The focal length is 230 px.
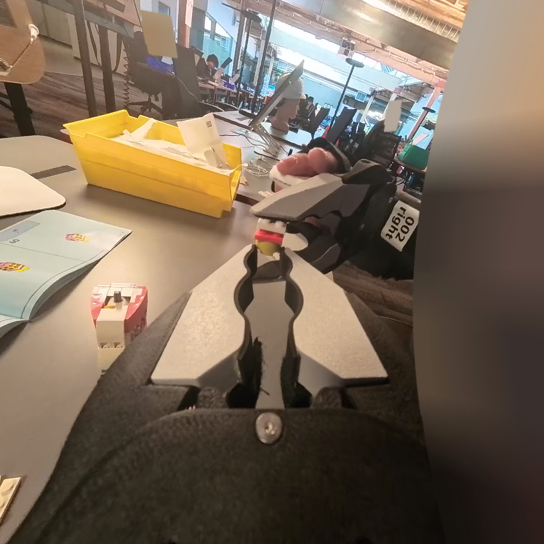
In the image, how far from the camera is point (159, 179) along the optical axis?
440 millimetres

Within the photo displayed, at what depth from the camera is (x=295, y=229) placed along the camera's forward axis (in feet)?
0.684

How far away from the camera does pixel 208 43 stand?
193.39 inches

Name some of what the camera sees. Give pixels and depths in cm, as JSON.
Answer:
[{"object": "counter", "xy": [165, 253], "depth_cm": 36.2}, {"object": "yellow bin", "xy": [153, 167], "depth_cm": 42.3}]

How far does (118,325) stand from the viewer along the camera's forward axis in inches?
6.26

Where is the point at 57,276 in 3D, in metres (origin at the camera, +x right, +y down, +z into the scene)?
(-0.236, 0.005, 0.251)

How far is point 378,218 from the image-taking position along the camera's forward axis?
0.700 ft

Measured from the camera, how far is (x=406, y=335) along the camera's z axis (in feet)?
1.599

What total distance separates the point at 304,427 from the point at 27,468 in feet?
0.724

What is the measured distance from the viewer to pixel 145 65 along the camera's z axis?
3.086 metres

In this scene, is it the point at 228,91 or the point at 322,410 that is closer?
the point at 322,410

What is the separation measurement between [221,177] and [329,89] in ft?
20.001

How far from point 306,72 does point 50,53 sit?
4790mm

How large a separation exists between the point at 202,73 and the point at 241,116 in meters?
3.281

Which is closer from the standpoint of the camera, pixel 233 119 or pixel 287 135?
pixel 233 119

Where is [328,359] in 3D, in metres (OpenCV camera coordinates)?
(0.017, 0.026, 0.069)

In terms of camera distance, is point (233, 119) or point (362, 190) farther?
point (233, 119)

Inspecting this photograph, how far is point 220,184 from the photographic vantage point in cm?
44.3
